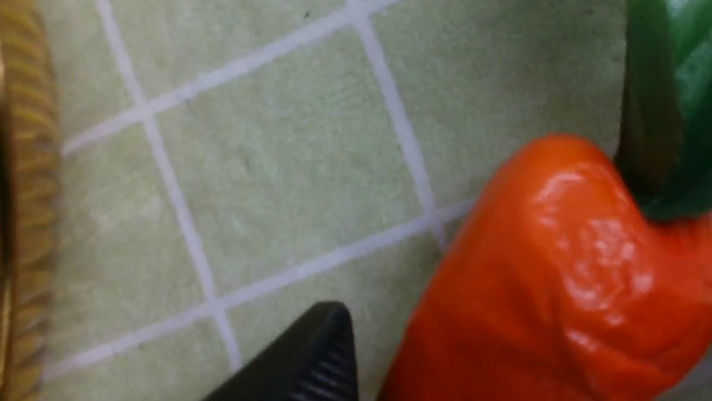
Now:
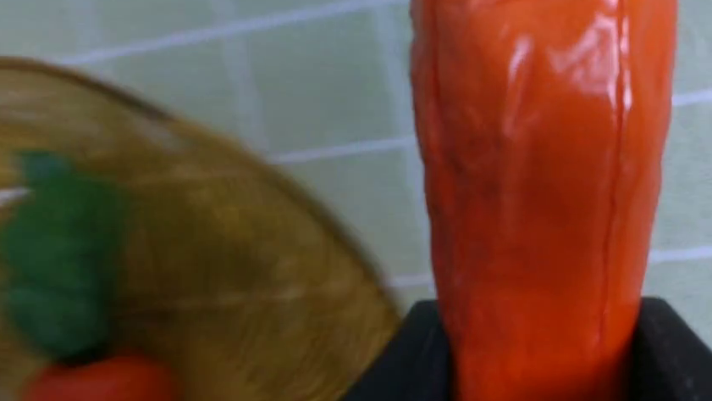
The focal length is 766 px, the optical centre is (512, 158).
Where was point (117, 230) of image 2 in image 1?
out of view
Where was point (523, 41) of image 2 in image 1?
moved
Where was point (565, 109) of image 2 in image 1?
moved
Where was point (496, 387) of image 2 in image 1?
moved
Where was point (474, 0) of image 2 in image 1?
moved
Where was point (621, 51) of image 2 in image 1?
moved
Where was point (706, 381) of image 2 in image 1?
on the gripper
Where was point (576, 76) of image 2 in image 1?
moved
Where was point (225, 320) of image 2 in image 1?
out of view
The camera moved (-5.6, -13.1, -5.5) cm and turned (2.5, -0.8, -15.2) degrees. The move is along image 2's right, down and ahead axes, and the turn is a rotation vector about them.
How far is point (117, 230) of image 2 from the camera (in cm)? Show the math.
In image 1: out of view, so can't triangulate
Estimated depth ≈ 21.5 cm
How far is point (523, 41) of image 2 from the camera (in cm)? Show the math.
In image 1: it moved, so can't triangulate
Estimated depth ≈ 7.7 cm
